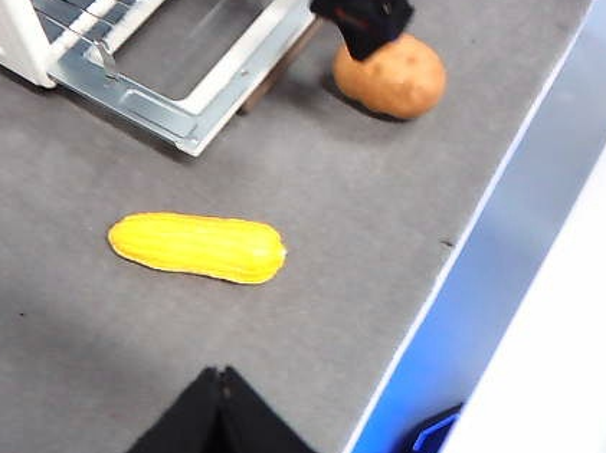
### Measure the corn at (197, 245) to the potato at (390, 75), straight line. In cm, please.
20.5 cm

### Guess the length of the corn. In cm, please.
13.7 cm

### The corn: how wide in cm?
4.2 cm

